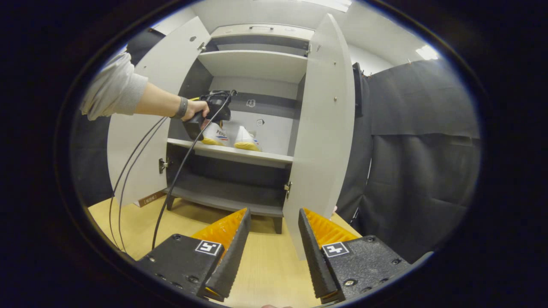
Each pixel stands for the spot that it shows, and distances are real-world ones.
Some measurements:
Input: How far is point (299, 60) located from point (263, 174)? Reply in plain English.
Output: distance from point (299, 60) to point (263, 174) is roughly 0.617 metres
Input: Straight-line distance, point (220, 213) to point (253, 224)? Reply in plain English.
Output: Measured point to point, point (220, 213) and point (253, 224) are 0.155 metres apart.
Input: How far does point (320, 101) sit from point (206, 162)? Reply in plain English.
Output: The segment joining point (206, 162) and point (320, 101) has a length of 0.621 metres.
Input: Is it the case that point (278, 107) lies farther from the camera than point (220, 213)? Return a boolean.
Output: True
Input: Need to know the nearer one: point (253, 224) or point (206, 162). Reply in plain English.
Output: In this photo, of point (253, 224) and point (206, 162), the one closer to the camera is point (253, 224).
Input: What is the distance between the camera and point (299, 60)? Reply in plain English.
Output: The z-distance from the camera to point (299, 60) is 0.408 metres.
